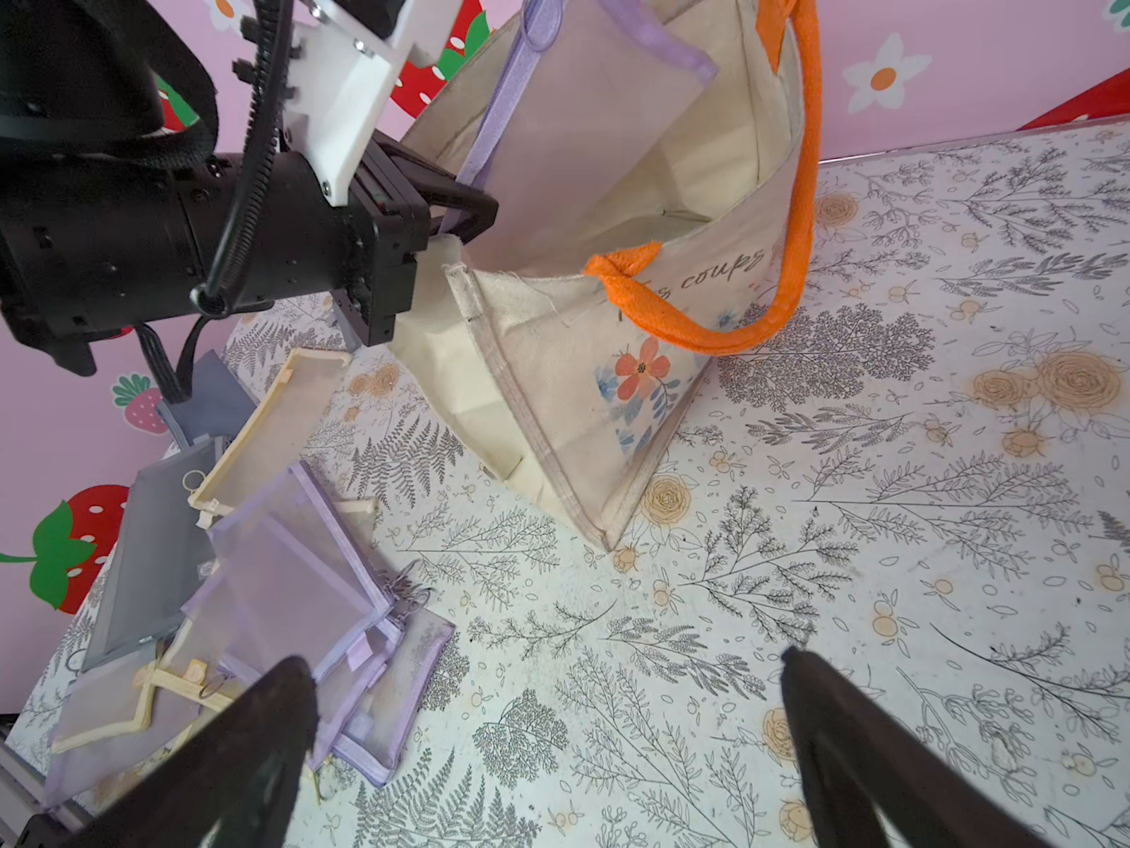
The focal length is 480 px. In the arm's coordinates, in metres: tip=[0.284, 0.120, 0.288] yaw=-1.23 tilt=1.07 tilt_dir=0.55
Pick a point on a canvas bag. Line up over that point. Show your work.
Canvas bag: pixel (556, 355)
Where the gripper would land: (696, 725)
Gap right in the picture ≈ -0.030 m
Gap up in the picture ≈ 0.155 m
Picture right, in the arm's axes = (cos(yaw), sin(yaw)) = (cos(-1.23), sin(-1.23)) = (0.334, -0.942)
Picture up, in the arm's axes = (-sin(yaw), cos(yaw)) = (0.942, 0.334)
Move = gap right * picture right + gap up * picture up = -0.030 * (0.334, -0.942) + 0.155 * (0.942, 0.334) = (0.136, 0.080) m
Target = tip + move = (0.284, 0.120) + (0.136, 0.080) = (0.420, 0.200) m
Distance to move = sqrt(0.136^2 + 0.080^2) = 0.158 m
Already lined up (within 0.02 m)? 0.158 >= 0.02, so no
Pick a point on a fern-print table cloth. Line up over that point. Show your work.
Fern-print table cloth: pixel (937, 496)
Where the gripper would land: (696, 725)
Gap right in the picture ≈ 0.179 m
Gap up in the picture ≈ 0.123 m
Picture right, in the arm's axes = (cos(yaw), sin(yaw)) = (cos(-1.23), sin(-1.23)) = (0.334, -0.942)
Picture up, in the arm's axes = (-sin(yaw), cos(yaw)) = (0.942, 0.334)
Move = gap right * picture right + gap up * picture up = 0.179 * (0.334, -0.942) + 0.123 * (0.942, 0.334) = (0.176, -0.128) m
Target = tip + move = (0.284, 0.120) + (0.176, -0.128) = (0.460, -0.008) m
Distance to move = sqrt(0.176^2 + (-0.128)^2) = 0.218 m
Already lined up (within 0.02 m)? 0.218 >= 0.02, so no
